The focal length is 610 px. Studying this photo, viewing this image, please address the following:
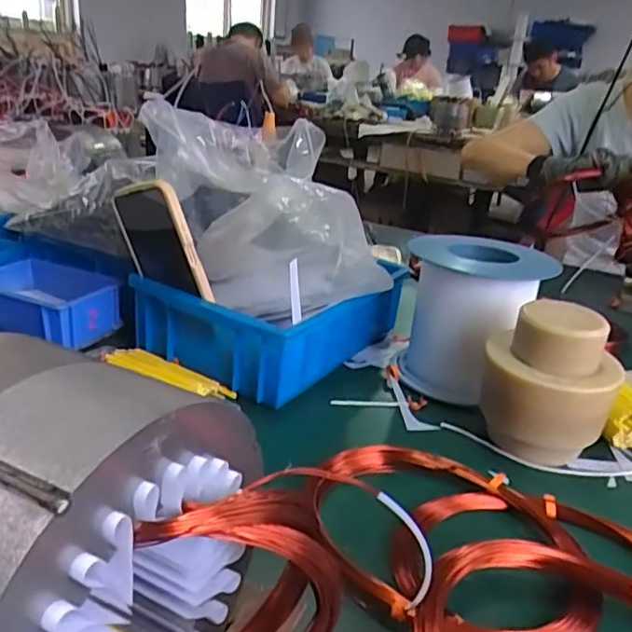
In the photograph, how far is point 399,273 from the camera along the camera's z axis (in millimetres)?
735

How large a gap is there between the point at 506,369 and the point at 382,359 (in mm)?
206

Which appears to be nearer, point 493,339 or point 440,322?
point 493,339

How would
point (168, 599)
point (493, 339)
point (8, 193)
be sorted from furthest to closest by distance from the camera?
point (8, 193), point (493, 339), point (168, 599)

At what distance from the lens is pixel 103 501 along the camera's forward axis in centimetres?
18.7

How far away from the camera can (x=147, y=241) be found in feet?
2.724

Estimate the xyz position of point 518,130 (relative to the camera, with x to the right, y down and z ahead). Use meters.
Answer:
(0.395, -0.360, 1.197)

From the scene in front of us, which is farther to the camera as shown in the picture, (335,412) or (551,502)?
(335,412)

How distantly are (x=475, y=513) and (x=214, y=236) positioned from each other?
0.342 m

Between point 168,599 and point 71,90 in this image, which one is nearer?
point 168,599

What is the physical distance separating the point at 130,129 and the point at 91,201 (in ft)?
2.304

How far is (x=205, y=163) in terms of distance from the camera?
60.3 centimetres

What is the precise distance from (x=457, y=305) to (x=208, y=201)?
290 mm

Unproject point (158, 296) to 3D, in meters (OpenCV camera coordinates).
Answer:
(-0.152, -0.019, 0.596)

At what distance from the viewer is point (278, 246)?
591 mm

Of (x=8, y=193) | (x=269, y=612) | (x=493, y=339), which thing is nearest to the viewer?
(x=269, y=612)

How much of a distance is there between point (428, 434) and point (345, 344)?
0.147m

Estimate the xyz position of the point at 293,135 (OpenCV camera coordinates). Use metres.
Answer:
(-0.026, -0.209, 0.712)

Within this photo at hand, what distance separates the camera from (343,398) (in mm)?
608

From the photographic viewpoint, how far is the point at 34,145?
3.032ft

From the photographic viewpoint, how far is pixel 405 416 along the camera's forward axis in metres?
0.591

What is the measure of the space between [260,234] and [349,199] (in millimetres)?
122

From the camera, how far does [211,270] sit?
2.097 feet
